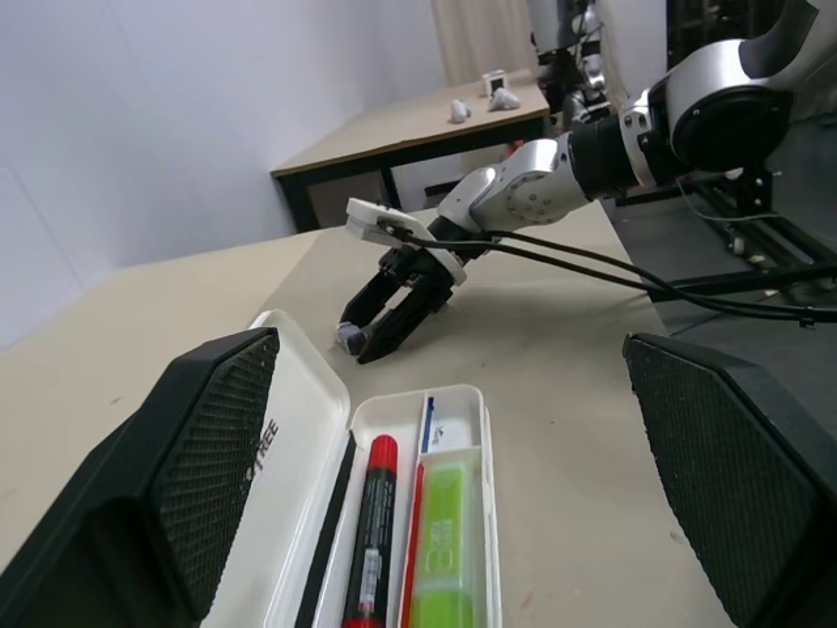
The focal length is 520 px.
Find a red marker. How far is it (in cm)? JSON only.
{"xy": [368, 594], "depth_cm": 21.3}
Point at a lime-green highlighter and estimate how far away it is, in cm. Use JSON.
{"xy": [442, 588], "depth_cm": 20.9}
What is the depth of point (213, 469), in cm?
7.2
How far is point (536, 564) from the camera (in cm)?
22.8
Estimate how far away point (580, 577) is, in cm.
21.7
